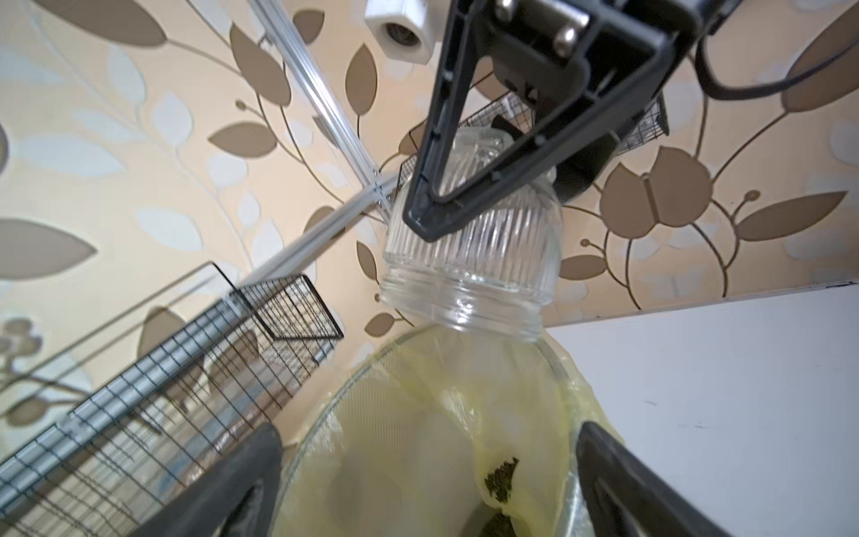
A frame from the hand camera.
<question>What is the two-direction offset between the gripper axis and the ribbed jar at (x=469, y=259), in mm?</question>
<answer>Right: 17 mm, up: 35 mm.</answer>
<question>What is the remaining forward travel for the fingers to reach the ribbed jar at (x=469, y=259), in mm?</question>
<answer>Around 50 mm.</answer>
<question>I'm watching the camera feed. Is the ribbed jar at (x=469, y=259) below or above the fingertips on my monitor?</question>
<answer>Above.</answer>
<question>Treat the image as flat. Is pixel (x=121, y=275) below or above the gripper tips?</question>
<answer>Above.</answer>
